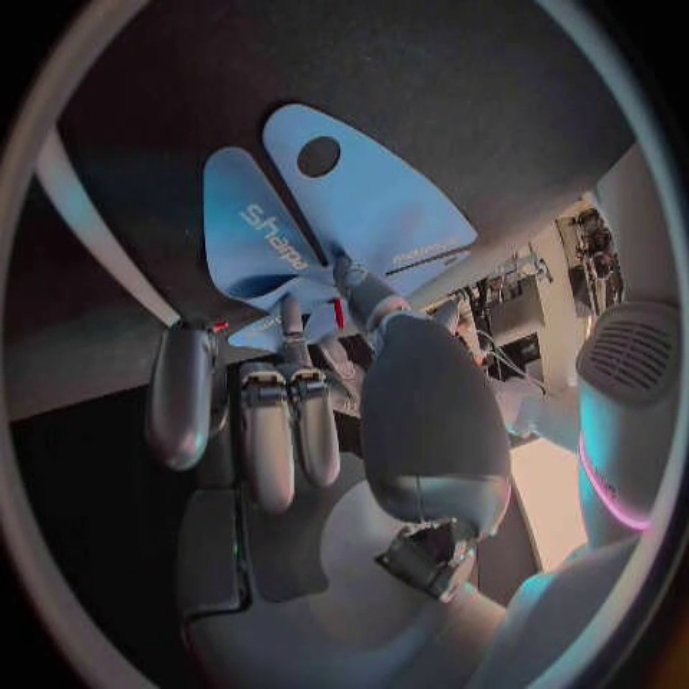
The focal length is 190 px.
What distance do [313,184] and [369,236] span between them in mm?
56

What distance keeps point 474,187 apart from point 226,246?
0.14 metres

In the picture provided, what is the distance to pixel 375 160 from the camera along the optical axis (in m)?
0.06

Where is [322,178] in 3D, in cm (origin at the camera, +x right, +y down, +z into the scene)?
(-0.7, -5.0, 6.2)

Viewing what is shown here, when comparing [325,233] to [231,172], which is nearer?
[231,172]

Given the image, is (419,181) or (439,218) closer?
(419,181)

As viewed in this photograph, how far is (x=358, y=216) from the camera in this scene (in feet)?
0.30

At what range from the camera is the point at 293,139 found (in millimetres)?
44

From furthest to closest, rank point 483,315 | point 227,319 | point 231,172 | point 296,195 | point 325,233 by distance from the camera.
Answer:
point 483,315
point 227,319
point 325,233
point 296,195
point 231,172

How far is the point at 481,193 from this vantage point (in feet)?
0.31

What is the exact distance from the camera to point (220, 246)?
0.230 feet

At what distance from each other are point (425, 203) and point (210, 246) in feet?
0.37

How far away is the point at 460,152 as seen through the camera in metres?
0.06

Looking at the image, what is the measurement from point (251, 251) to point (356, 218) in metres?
0.05

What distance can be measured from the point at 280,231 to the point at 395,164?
0.06m

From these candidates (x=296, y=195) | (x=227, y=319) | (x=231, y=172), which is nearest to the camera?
(x=231, y=172)

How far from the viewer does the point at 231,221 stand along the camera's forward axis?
0.204 feet

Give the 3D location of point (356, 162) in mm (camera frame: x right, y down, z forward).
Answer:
(6, -54, 60)

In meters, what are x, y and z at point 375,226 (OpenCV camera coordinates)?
(0.021, -0.055, 0.104)

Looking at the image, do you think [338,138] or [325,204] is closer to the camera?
[338,138]

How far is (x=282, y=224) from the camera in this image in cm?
7.6

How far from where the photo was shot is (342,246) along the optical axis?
11.2 centimetres

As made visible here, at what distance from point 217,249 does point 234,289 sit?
0.04 meters
